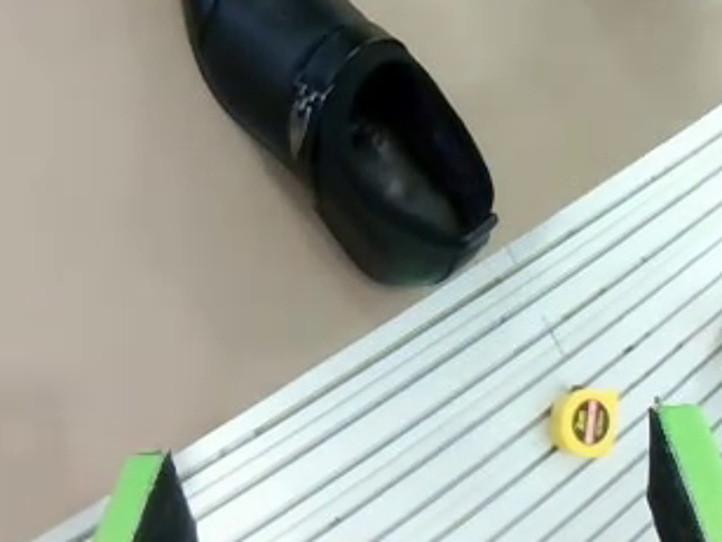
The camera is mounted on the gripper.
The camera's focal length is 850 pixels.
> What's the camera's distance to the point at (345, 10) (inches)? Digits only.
17.9
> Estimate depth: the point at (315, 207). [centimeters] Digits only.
48.3
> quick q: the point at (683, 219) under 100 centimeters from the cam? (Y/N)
Y.
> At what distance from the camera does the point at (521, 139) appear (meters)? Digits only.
0.572
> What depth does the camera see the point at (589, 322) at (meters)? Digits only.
0.741
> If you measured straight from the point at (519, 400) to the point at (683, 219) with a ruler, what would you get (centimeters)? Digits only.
25.6
